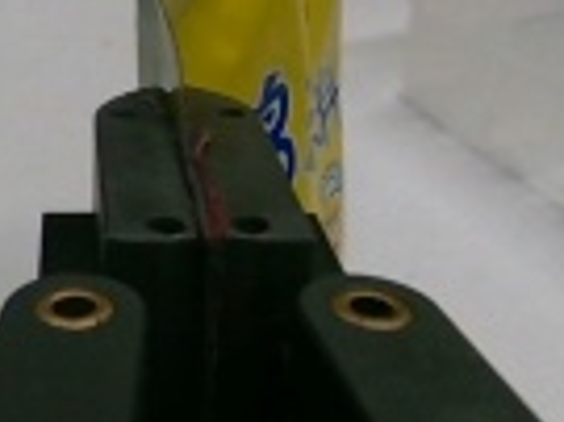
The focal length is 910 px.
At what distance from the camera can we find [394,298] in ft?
0.258

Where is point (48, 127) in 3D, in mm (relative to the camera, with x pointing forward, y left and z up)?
(382, 101, 36)

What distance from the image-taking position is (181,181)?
9.3 centimetres

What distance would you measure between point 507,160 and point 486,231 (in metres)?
0.049

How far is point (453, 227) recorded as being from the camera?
38.0cm

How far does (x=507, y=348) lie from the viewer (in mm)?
329

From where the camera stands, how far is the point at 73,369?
0.065m

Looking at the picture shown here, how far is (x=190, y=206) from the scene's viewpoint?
0.088 metres

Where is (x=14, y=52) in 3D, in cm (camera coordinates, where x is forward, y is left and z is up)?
(43.0, 13.1, 7.8)

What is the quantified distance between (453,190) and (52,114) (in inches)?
6.79

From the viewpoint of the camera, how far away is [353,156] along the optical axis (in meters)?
0.407

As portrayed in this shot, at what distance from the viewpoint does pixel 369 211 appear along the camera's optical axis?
378mm

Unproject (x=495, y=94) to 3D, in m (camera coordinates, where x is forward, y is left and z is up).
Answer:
(0.407, -0.087, 0.050)

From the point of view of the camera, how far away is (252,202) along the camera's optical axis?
3.47 inches
